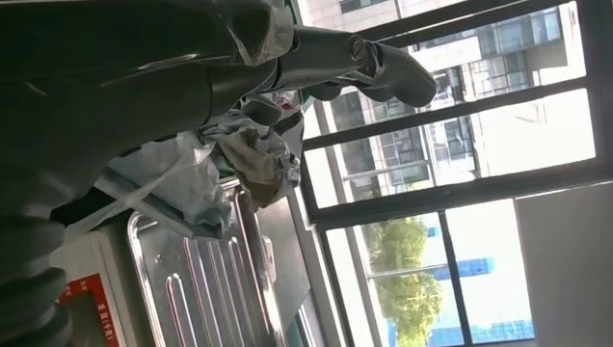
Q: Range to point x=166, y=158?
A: 0.26 metres from the camera.
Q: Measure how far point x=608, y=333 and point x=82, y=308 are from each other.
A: That's roughly 2.77 metres.
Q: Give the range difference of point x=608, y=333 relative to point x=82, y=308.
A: About 1.95 metres further away.
